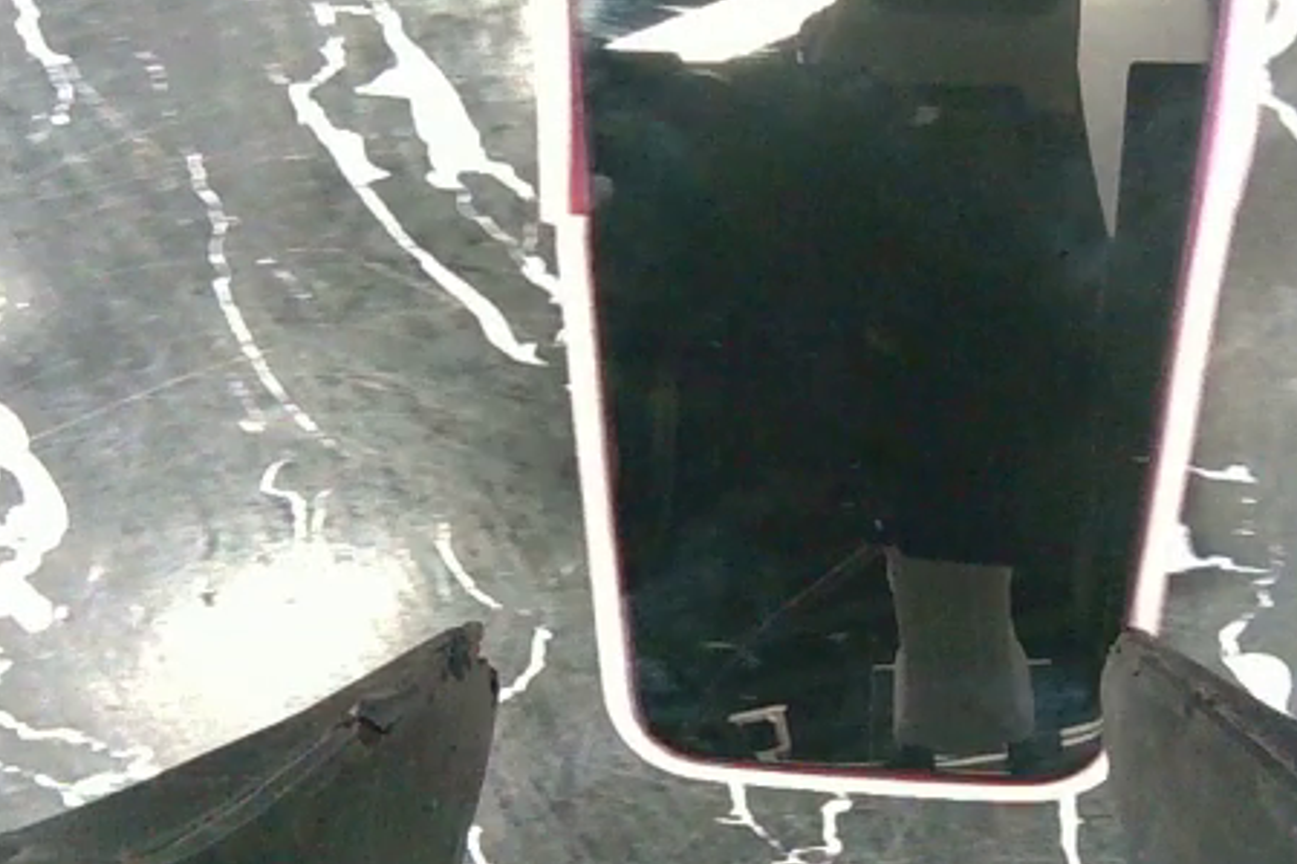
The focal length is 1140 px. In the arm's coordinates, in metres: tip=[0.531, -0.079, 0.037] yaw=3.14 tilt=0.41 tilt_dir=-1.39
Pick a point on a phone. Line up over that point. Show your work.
Phone: pixel (891, 287)
Where the gripper would land: (798, 620)
Error right in the picture ≈ 0.011 m
Error up in the picture ≈ 0.047 m
Picture right, in the arm's axes = (cos(yaw), sin(yaw)) = (cos(3.14), sin(3.14)) = (-1.000, 0.002)
Picture up, in the arm's axes = (-sin(yaw), cos(yaw)) = (-0.002, -1.000)
Move = error right * picture right + error up * picture up = 0.011 * (-1.000, 0.002) + 0.047 * (-0.002, -1.000) = (-0.011, -0.047) m
Target = tip + move = (0.531, -0.079) + (-0.011, -0.047) = (0.520, -0.126) m
Distance to move = sqrt((-0.011)^2 + (-0.047)^2) = 0.048 m
Already lined up (within 0.02 m)? 0.048 >= 0.02, so no
